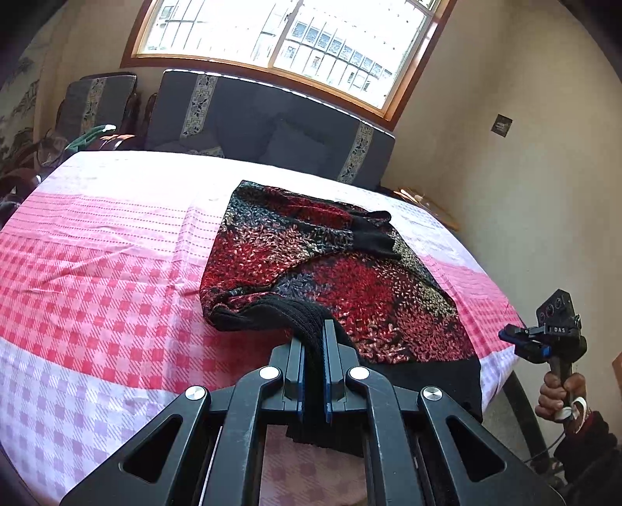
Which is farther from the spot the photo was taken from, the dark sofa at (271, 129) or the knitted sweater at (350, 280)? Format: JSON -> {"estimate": "dark sofa"}
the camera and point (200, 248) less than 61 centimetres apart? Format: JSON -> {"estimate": true}
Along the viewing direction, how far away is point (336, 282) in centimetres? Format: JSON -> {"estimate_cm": 35.3}
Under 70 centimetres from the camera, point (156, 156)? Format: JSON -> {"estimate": true}
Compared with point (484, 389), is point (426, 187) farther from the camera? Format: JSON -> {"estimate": true}
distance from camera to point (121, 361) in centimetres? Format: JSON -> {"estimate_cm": 15.3}
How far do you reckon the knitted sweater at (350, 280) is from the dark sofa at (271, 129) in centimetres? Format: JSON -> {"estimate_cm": 116.9}
